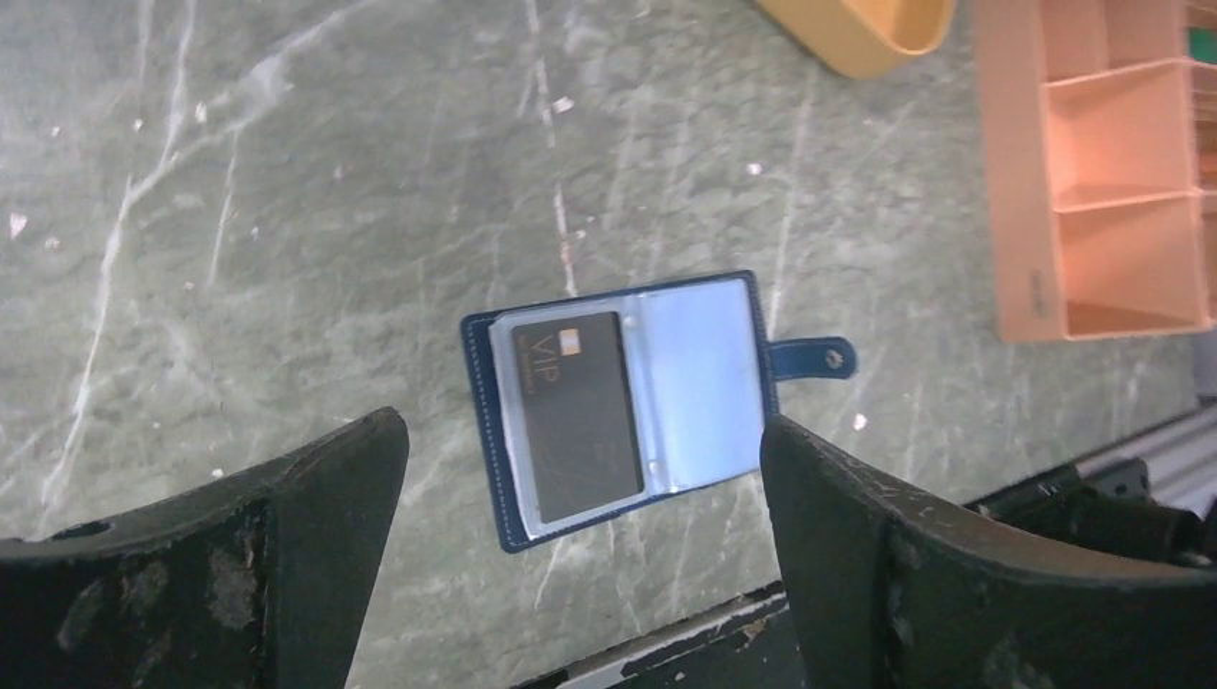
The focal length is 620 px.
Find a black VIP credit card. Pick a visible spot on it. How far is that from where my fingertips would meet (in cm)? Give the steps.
Where the fingertips would meet: pixel (581, 421), depth ≈ 14.9 cm
Black VIP credit card: pixel (580, 431), depth ≈ 27.4 cm
Forward = object depth − fingertip depth = 27.4 − 14.9 = 12.5 cm
Right of the fingertips ≈ -0.5 cm
Down from the fingertips ≈ 1.9 cm
Total distance = √(forward² + right² + down²) = √(12.5² + (-0.5)² + 1.9²) = 12.7 cm
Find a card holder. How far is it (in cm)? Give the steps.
Location: (623, 379)
Edges: (481, 435), (856, 366)
Size in the image = √((856 − 481)² + (435 − 366)²) = 381 px
Real size ≈ 18.1 cm
Distance from the camera = focal length × real size / size in the image = 620 × 18.1 / 381 = 29.5 cm
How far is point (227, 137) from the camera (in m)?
0.227
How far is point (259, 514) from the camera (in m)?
0.086
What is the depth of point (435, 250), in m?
0.259
